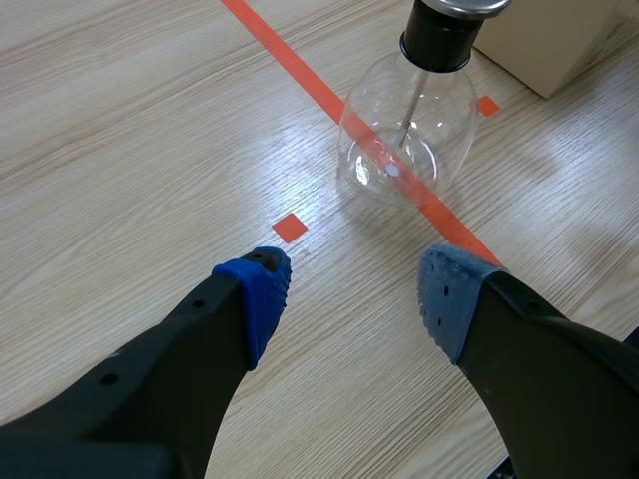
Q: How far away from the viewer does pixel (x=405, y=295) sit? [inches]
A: 11.0in
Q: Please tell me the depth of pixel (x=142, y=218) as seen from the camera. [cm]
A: 29.8cm
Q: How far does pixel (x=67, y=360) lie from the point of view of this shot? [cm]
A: 25.4cm
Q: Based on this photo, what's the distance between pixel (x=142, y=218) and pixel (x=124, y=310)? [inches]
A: 2.8in
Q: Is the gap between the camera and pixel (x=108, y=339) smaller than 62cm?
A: yes
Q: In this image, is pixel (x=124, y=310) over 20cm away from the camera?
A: yes
